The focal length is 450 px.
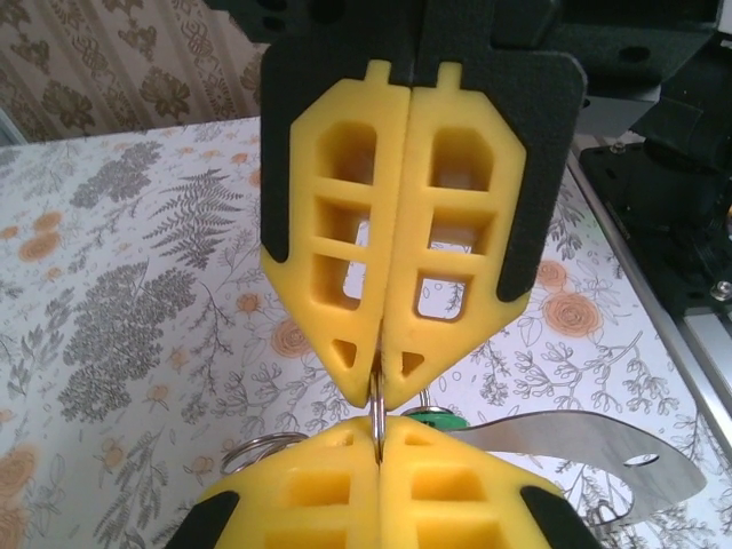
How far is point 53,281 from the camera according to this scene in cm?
40.7

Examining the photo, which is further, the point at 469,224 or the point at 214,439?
the point at 214,439

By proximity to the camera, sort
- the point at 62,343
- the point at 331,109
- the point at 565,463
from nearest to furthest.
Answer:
the point at 331,109 < the point at 565,463 < the point at 62,343

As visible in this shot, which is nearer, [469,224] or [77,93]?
[469,224]

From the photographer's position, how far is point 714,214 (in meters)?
0.34

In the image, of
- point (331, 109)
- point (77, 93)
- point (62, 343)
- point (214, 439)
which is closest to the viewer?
point (331, 109)

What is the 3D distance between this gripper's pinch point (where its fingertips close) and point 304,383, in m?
0.22

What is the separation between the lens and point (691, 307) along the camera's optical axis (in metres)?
0.31

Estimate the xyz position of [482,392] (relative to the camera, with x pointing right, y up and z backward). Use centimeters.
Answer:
(7.3, -7.7, -29.0)

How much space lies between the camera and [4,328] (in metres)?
0.38

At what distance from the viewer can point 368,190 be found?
0.255 feet

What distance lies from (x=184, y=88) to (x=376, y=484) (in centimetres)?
65.7

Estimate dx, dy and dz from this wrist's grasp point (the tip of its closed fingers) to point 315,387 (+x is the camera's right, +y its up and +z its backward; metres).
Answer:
(-0.040, -0.043, -0.213)

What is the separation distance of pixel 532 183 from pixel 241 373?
0.944ft

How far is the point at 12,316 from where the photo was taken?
15.08 inches

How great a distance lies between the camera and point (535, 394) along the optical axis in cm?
28.5

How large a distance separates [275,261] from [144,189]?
1.560ft

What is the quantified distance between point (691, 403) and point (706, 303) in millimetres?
79

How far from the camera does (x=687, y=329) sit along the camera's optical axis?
0.30 meters

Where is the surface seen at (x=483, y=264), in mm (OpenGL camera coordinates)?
(20, 2, -78)

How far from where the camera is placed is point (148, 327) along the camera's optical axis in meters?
0.36

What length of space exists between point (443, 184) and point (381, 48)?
2.7cm

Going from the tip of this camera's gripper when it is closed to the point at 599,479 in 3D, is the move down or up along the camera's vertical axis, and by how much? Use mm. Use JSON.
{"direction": "down", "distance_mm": 80}

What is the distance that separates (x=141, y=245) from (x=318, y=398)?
0.25 meters

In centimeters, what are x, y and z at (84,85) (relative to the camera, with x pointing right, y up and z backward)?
(-38.5, 25.6, -59.4)

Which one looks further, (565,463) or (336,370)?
(565,463)

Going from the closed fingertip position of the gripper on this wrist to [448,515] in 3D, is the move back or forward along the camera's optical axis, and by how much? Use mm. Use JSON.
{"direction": "back", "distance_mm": 35}
